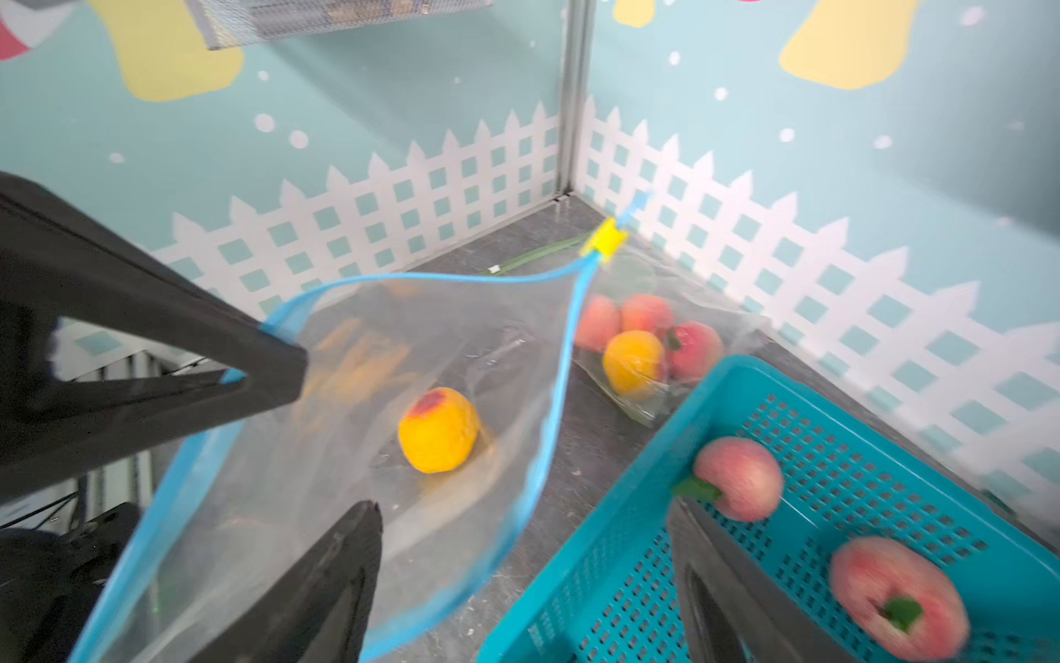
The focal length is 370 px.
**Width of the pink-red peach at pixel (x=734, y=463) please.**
About 0.057 m.

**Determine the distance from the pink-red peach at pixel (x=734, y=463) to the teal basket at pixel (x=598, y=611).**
About 0.174 m.

